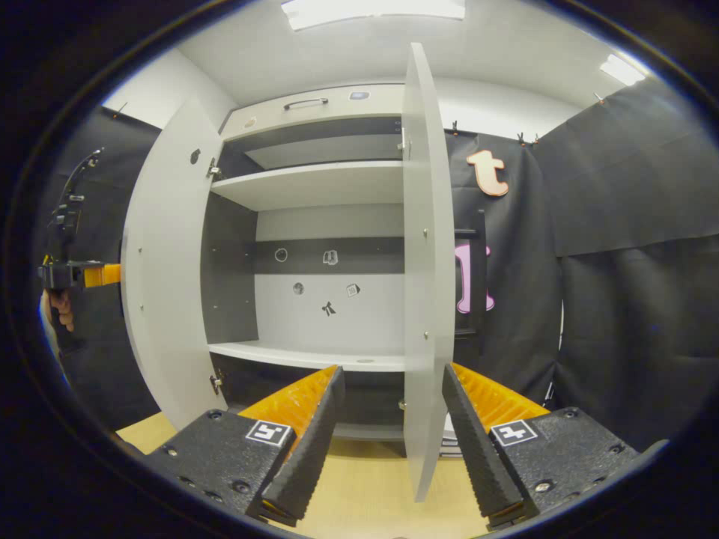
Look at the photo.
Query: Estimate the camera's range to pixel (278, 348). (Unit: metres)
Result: Approx. 0.586 m
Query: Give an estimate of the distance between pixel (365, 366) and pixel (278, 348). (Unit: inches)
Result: Approx. 11.3 in
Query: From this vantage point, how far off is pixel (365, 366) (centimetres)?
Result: Approx. 41.1 cm
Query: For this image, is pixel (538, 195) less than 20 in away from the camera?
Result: No
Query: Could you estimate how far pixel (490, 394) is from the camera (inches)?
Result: Approx. 3.6 in
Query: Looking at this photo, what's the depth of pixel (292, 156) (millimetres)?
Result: Approx. 637 mm
